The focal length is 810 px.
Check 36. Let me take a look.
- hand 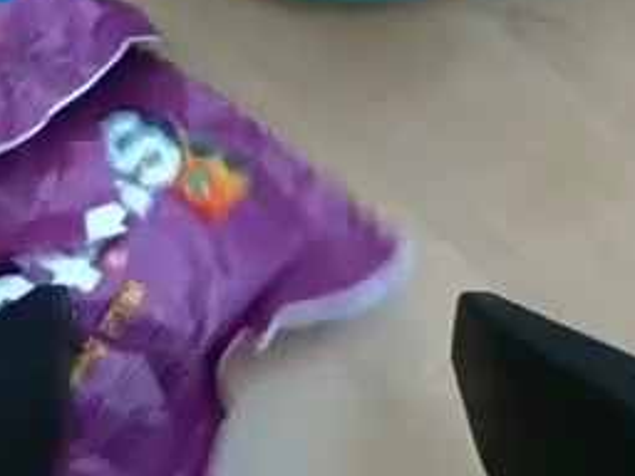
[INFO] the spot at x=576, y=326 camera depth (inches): 5.6
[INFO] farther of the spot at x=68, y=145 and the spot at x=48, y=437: spot at x=68, y=145
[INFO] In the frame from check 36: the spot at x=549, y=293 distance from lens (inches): 5.7
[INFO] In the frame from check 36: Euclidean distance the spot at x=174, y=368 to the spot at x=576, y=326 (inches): 2.8
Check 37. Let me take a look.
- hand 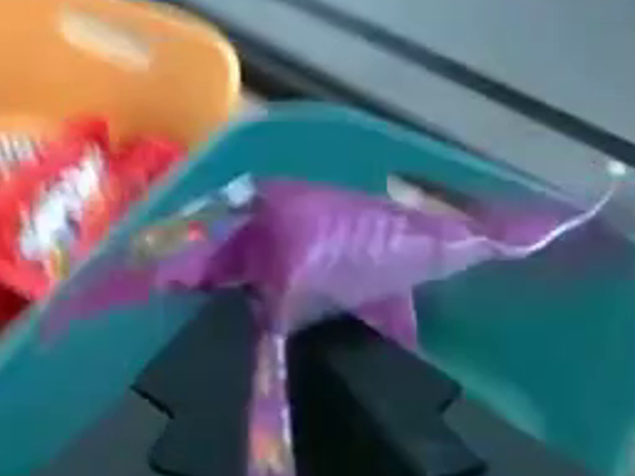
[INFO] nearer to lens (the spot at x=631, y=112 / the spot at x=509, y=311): spot at x=509, y=311
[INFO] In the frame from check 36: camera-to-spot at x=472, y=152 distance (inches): 6.0
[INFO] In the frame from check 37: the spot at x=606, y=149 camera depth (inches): 66.8
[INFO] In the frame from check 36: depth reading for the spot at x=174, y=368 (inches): 4.3
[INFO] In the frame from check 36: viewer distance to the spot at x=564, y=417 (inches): 3.4
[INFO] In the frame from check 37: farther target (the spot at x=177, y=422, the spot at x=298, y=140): spot at x=298, y=140
